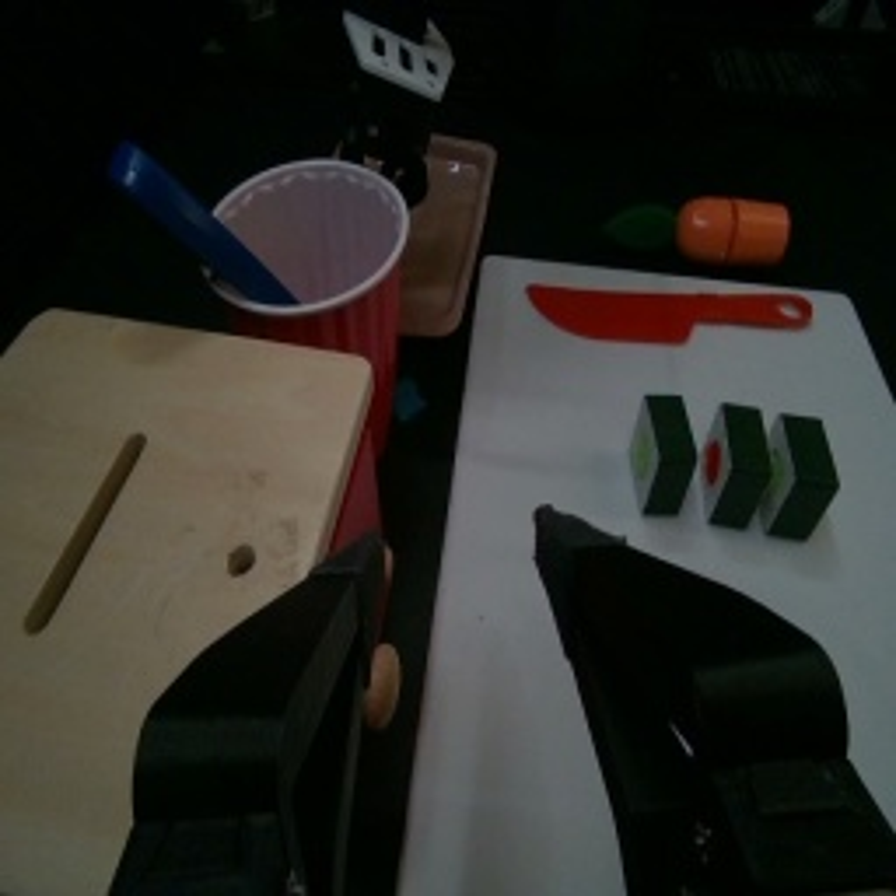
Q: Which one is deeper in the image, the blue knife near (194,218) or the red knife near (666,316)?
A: The red knife
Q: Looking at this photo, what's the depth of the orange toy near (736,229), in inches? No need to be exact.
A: 15 in
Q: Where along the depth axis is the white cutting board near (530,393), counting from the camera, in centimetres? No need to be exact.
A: 32 cm
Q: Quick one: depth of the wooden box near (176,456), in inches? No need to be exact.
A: 7 in
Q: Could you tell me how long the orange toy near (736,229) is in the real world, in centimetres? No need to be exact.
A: 8 cm
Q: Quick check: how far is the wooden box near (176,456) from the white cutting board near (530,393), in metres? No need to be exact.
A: 0.21 m
